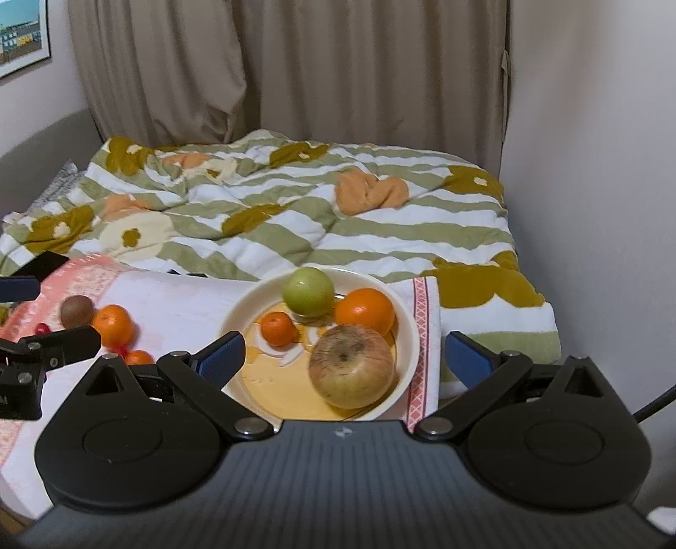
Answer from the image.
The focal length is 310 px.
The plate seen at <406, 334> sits 300 mm from the camera.
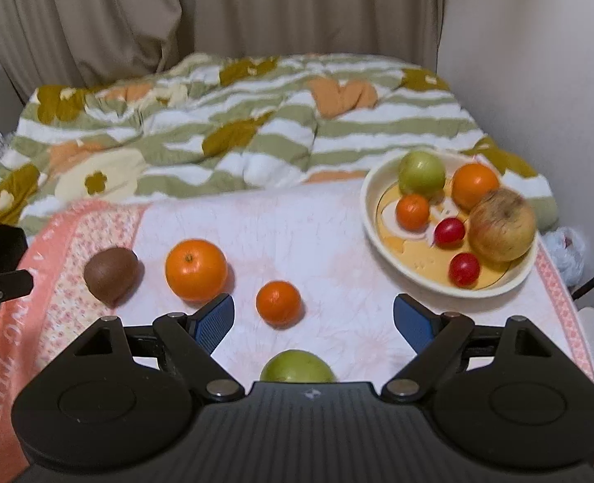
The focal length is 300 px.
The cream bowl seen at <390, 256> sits 252 mm from the camera.
